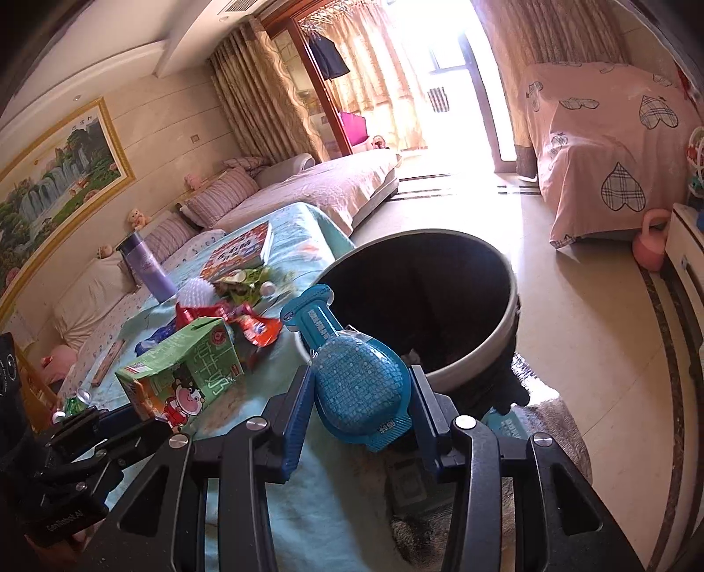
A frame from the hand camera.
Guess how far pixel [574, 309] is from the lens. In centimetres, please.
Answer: 66.8 cm
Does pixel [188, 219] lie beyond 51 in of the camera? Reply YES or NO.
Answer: YES
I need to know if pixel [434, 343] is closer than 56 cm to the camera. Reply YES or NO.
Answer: YES
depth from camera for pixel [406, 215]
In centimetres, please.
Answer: 162.5 cm
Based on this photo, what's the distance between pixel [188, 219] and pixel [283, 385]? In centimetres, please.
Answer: 247.3 cm
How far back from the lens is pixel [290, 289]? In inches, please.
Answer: 13.1 in
